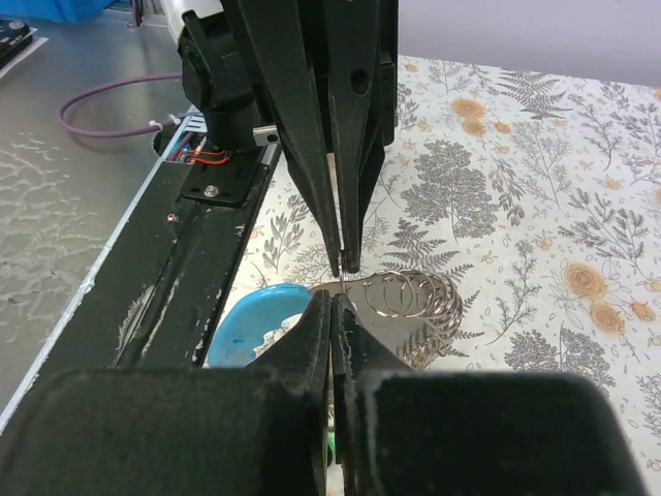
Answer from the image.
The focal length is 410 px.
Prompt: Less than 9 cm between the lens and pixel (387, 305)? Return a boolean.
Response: False

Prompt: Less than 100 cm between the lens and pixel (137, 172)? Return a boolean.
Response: True

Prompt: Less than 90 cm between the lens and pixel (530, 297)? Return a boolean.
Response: True

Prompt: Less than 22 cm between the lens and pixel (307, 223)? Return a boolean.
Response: False

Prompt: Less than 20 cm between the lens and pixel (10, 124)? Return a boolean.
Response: False

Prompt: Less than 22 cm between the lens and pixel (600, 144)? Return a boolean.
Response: False

